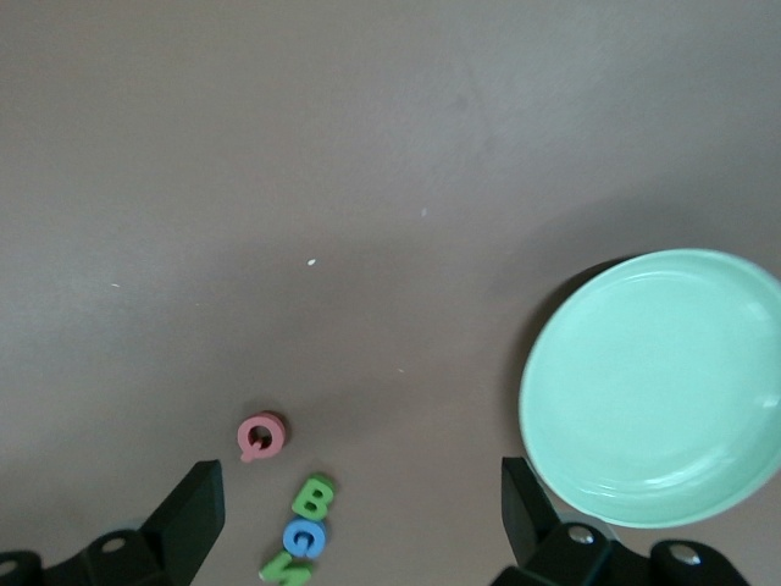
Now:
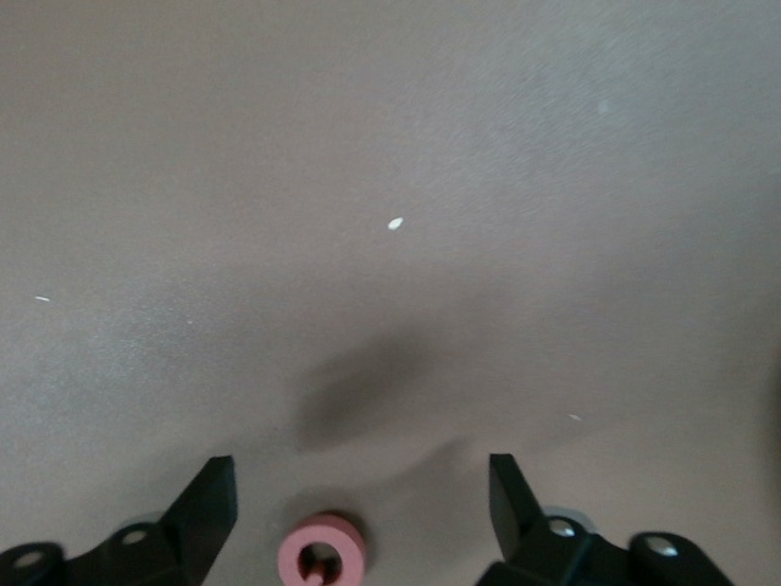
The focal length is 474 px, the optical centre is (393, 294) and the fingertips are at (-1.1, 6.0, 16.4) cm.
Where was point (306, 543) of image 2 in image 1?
[253, 426]
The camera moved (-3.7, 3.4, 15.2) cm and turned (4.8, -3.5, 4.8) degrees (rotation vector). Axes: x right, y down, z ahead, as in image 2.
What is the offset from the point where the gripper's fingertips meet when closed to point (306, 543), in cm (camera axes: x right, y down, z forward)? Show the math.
Match in image 1: (253, 426)
Lens distortion: small
With the camera's turn undone = (253, 426) rotated by (-4.8, 3.5, -4.8) degrees = (294, 478)
Shift in y = 478 − 543 = -65 px
Pixels from centre = 478 − 294 = 184 px
Depth = (focal length × move down − pixels from centre × move ahead) ÷ shift = (474 × 3.4 − 184 × 15.2) ÷ (-65) = (1611.6 − 2796.8) ÷ (-65) = -1185.2 ÷ (-65) = 18.2 cm
Right of the camera = (x − centre x) × depth ÷ focal length = (306 − 393) × 18.2 ÷ 474 = -3.3 cm
Down from the camera = (y − centre y) × depth ÷ focal length = (543 − 294) × 18.2 ÷ 474 = 9.6 cm
Offset = (right, down, depth) − fingertips = (-3.3, 9.6, 18.2) − (-1.1, 6.0, 16.4) = (-2.2, 3.6, 1.8) cm
Between the fingers? no
